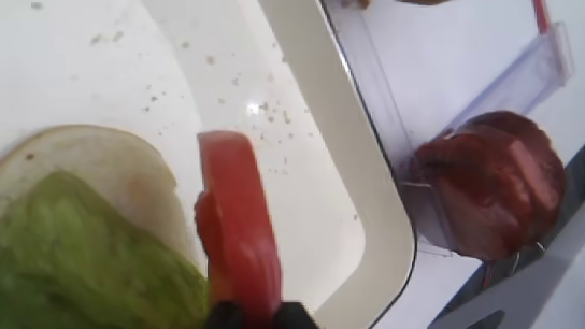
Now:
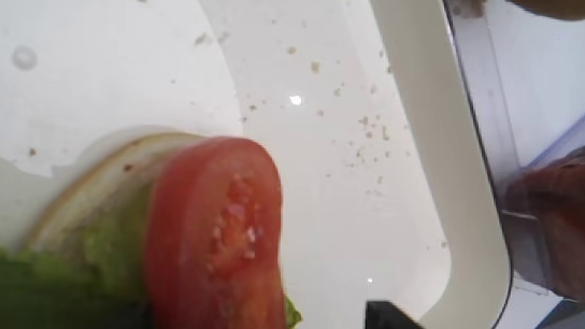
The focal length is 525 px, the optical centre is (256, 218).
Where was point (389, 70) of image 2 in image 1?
[284, 60]
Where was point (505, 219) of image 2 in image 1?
[406, 190]
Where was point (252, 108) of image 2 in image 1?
[153, 98]
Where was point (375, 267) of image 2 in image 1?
[290, 240]
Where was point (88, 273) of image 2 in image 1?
[0, 253]
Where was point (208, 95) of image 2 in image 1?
[109, 89]
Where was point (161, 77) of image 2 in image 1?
[62, 75]
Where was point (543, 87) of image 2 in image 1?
[438, 69]
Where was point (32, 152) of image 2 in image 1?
out of view
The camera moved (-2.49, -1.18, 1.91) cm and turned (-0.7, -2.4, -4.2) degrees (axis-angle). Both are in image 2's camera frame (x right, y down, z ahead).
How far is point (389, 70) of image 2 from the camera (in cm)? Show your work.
Same point in image 1: (284, 60)
Lens distortion: small
Corrected for the turn = (284, 60) rotated by (0.7, 2.4, 4.2) degrees = (318, 56)
Disparity in x = 318 − 389 = -71 px
Pixels from centre = 318 − 256 = 62 px
Depth = (focal length × move right − pixels from centre × move ahead) / disparity = (525 × (-2.49) − 62 × 1.91) / (-71) = (-1307.25 − 118.42) / (-71) = -1425.67 / (-71) = 20.1 cm
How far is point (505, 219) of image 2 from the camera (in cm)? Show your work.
Same point in image 1: (406, 190)
Lens distortion: small
Corrected for the turn = (406, 190) rotated by (0.7, 2.4, 4.2) degrees = (432, 195)
Disparity in x = 432 − 505 = -73 px
Pixels from centre = 432 − 256 = 176 px
Depth = (focal length × move right − pixels from centre × move ahead) / disparity = (525 × (-2.49) − 176 × 1.91) / (-73) = (-1307.25 − 336.16) / (-73) = -1643.41 / (-73) = 22.5 cm
